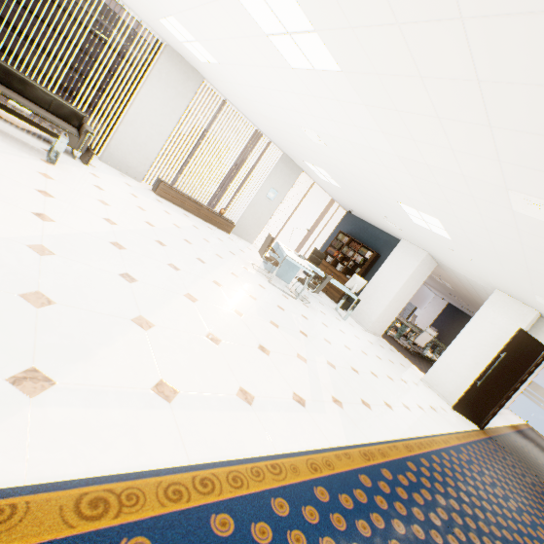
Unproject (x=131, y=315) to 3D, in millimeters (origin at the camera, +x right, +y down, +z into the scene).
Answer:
(-1171, 366, 2683)

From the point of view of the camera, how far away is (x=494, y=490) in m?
4.24

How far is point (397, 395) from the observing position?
17.9ft

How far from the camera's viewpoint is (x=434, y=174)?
13.2ft

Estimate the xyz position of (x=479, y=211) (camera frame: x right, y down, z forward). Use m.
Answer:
(2.85, -0.83, 4.13)

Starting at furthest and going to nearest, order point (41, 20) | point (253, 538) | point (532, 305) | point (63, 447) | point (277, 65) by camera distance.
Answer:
point (41, 20), point (532, 305), point (277, 65), point (253, 538), point (63, 447)

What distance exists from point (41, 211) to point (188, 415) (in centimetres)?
273

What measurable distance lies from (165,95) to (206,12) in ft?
12.0

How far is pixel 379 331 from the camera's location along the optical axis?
9.97 metres

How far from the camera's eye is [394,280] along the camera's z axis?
947 centimetres

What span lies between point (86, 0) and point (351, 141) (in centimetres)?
6195

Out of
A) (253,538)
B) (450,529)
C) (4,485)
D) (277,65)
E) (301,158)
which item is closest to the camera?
(4,485)

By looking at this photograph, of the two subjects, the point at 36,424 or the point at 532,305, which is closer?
the point at 36,424

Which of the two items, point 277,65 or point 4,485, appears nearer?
point 4,485

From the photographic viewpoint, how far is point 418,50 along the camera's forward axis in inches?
89.0

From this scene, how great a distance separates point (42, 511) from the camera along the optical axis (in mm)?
1215

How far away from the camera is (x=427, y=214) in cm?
576

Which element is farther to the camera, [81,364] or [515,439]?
[515,439]

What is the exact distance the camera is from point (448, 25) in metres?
1.92

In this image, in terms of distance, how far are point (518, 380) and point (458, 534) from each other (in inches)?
233

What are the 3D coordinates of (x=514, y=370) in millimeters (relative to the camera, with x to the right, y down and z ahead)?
(5627, 2276, 7002)

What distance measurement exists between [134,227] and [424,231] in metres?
6.04

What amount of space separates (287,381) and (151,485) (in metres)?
1.97
